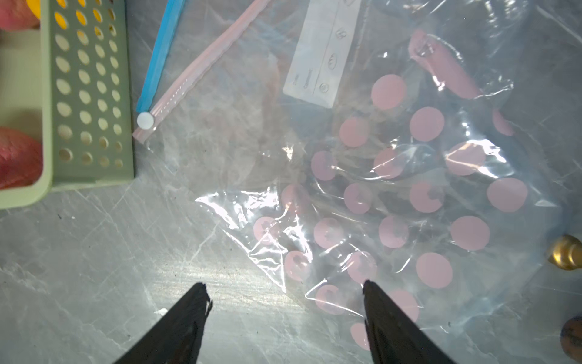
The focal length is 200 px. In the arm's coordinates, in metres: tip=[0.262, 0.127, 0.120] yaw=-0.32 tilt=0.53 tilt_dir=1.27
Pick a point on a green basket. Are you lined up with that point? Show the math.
Green basket: pixel (73, 89)
Spot straight below the gripper: (287, 239)
Error right in the picture ≈ -0.151 m
Error up in the picture ≈ 0.111 m
Picture right, in the arm's axes = (cos(yaw), sin(yaw)) = (cos(-0.32), sin(-0.32)) = (0.949, -0.315)
Picture up, in the arm's axes = (-sin(yaw), cos(yaw)) = (0.315, 0.949)
Move = error right × picture right + error up × picture up = -0.151 × (0.949, -0.315) + 0.111 × (0.315, 0.949) = (-0.108, 0.153) m
Goal = tip + move = (0.262, 0.127) + (-0.108, 0.153) = (0.154, 0.280) m
Length of the move = √((-0.108)² + 0.153²) = 0.187 m
Lined up (within 0.02 m)? 0.187 ≥ 0.02, so no
